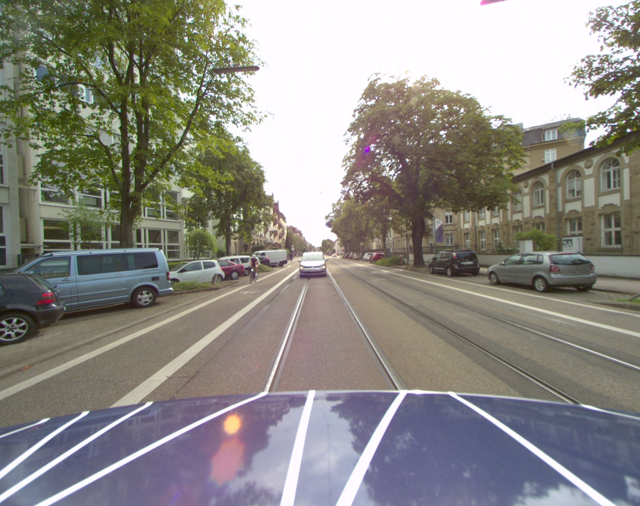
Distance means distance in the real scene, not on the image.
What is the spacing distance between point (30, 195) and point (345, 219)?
43.0 meters

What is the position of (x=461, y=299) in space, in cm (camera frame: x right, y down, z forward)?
(461, 154, 900)

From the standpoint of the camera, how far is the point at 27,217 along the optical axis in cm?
1579

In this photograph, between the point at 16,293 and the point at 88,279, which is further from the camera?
the point at 88,279

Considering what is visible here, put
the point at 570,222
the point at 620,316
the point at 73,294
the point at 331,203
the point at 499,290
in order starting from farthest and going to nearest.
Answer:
the point at 331,203, the point at 570,222, the point at 499,290, the point at 73,294, the point at 620,316

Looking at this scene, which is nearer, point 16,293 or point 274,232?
point 16,293

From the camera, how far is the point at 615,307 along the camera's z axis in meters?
7.61

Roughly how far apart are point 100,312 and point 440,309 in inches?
435

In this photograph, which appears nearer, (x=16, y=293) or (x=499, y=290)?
(x=16, y=293)

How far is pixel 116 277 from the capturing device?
320 inches

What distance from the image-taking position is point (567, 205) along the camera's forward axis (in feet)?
68.8

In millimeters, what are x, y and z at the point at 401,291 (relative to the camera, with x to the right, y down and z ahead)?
(3313, 1584, 11199)

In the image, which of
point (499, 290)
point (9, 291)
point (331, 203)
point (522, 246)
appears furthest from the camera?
point (331, 203)

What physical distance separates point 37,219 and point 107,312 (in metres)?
12.3

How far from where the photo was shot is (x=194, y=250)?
2908 centimetres

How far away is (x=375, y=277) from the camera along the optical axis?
17.3 m

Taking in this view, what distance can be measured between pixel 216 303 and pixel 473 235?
3265 centimetres

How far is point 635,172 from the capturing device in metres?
16.5

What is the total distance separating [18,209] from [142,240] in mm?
10629

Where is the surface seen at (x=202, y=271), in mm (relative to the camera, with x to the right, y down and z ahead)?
(-6464, 1034, 14708)

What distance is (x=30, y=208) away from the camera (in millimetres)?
15537

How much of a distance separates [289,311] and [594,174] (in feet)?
76.6

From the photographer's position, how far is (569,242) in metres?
14.0
